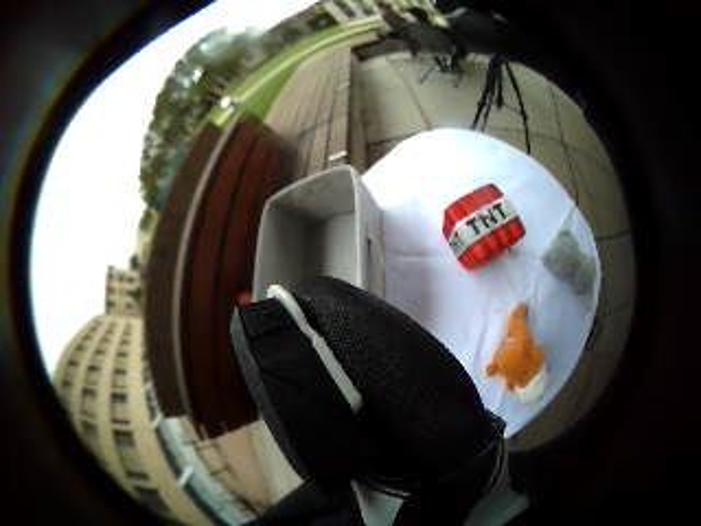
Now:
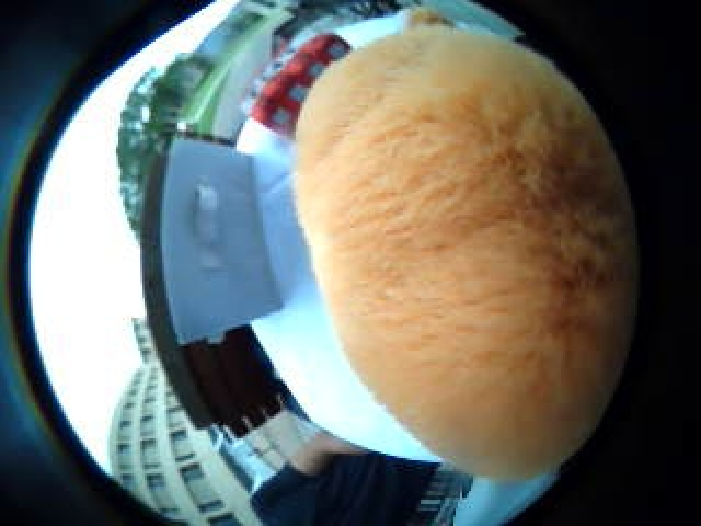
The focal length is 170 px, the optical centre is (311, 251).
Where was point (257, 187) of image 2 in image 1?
[387, 245]
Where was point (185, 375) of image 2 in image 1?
[167, 360]
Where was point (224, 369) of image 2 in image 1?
[217, 367]
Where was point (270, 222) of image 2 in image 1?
[399, 280]
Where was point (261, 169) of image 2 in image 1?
[396, 233]
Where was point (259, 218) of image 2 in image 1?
[387, 272]
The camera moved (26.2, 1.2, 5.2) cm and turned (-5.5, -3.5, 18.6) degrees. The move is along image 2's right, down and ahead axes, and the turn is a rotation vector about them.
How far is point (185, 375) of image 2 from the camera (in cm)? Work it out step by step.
Same point in image 1: (167, 360)
Lens distortion: too large to triangulate
Depth: about 82.3 cm
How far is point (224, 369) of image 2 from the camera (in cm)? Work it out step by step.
Same point in image 1: (217, 367)
Lens distortion: too large to triangulate
Depth: about 82.6 cm
